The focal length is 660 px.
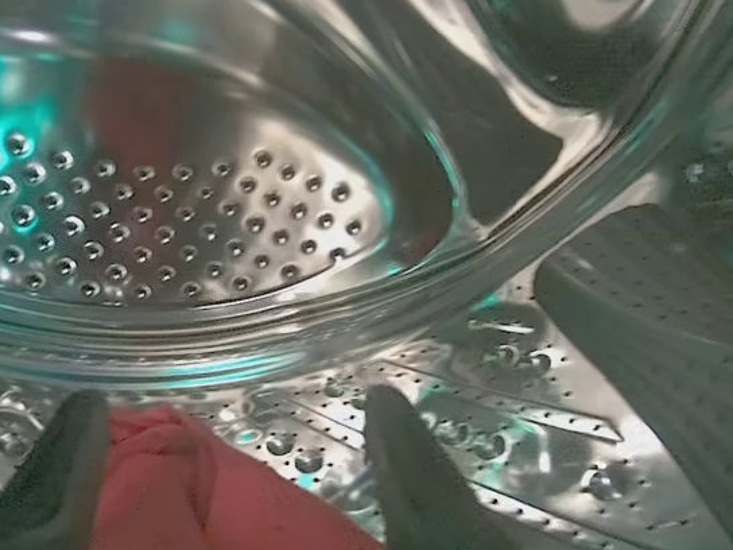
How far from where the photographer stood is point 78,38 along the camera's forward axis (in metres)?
0.284

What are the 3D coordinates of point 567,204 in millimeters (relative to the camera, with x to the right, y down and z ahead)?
(96, -33, 348)

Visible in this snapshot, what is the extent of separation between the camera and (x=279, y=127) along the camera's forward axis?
32.4cm

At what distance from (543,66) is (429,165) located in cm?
6.5

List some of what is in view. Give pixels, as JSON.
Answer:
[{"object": "steel drum", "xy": [42, 186]}]

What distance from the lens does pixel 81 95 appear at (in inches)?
11.52

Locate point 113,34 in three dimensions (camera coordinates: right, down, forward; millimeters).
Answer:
(-112, -107, 289)

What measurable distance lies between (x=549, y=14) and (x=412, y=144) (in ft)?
0.259

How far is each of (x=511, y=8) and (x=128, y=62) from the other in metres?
0.169

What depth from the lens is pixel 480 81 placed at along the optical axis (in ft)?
1.065

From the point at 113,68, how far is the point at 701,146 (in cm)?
26.0

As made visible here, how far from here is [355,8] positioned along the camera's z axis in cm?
30.2

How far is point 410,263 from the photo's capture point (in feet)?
1.153

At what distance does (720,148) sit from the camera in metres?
0.308

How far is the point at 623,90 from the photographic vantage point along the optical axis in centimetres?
32.7
